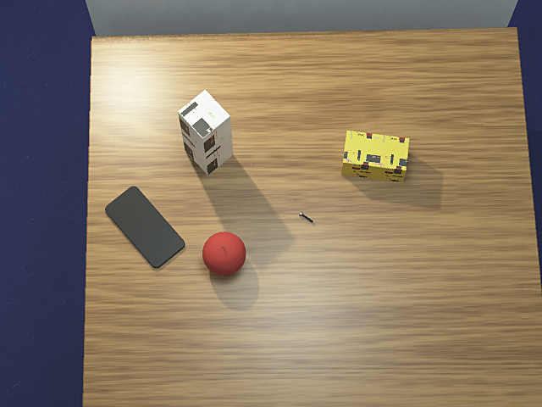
Input: How far off is the phone at column 145, row 226 from whoever took this picture?
Output: 2.38 meters
Input: how far apart the surface at column 400, row 155 and the phone at column 145, row 226
Output: 0.50 meters
Input: how far away is the box at column 375, row 156 from the surface at column 373, row 136
Output: 0.04 meters
Input: Camera-to-box at column 375, row 156 range?
Output: 2.36 meters
Input: how far away is the surface at column 400, row 155 from the camera in this shot
Output: 2.36 meters
Input: Please report the distance between the lens and the surface at column 282, row 21.
Output: 2.62 meters
Input: Estimate the distance that separates the surface at column 282, row 21 and the surface at column 206, row 243.
Output: 0.57 meters
